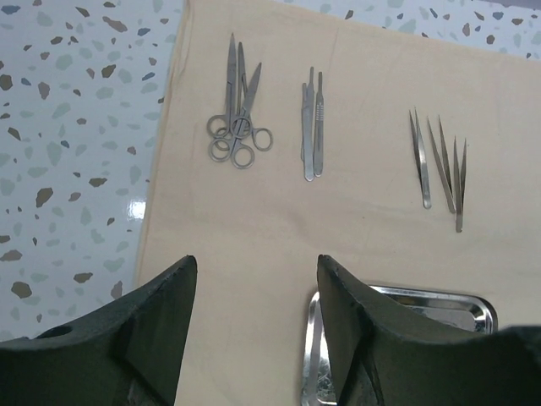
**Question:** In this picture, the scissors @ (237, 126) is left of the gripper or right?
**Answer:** For the scissors @ (237, 126), it's left.

